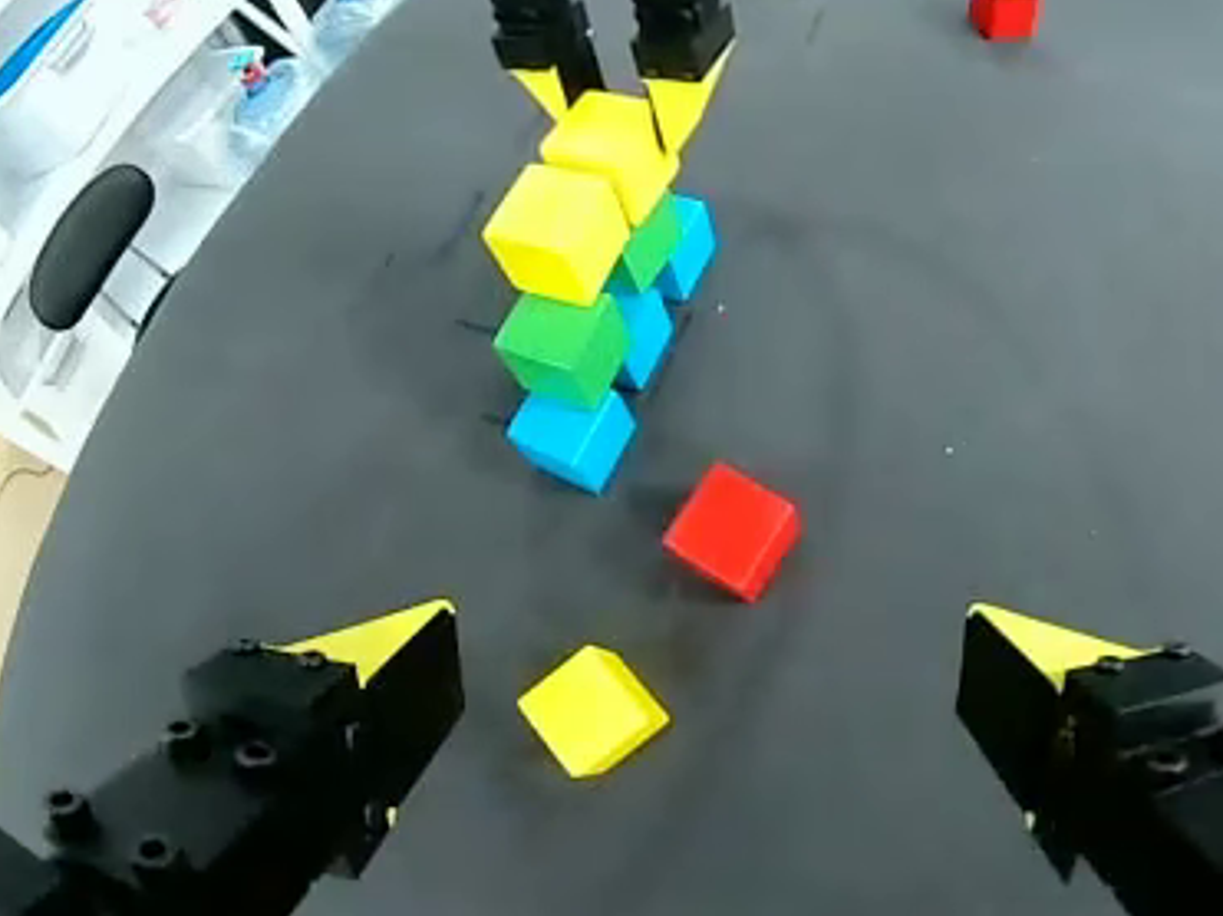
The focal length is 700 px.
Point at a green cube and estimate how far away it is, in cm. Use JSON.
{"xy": [562, 347], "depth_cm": 21.2}
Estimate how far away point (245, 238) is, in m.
0.359
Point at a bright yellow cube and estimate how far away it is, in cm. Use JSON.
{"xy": [604, 140], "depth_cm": 20.9}
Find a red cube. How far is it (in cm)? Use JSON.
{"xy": [730, 528], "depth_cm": 20.7}
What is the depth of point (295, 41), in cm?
134.1
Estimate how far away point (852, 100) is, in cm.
32.7
